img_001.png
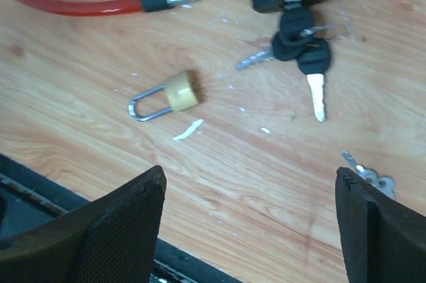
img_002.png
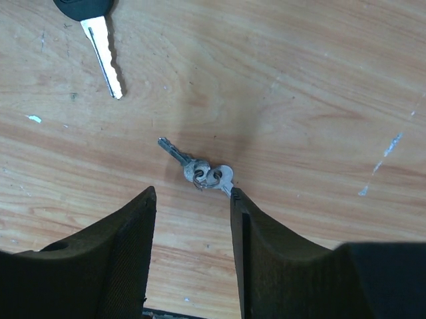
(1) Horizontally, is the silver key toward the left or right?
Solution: Left.
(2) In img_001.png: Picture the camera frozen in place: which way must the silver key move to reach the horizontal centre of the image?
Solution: Left.
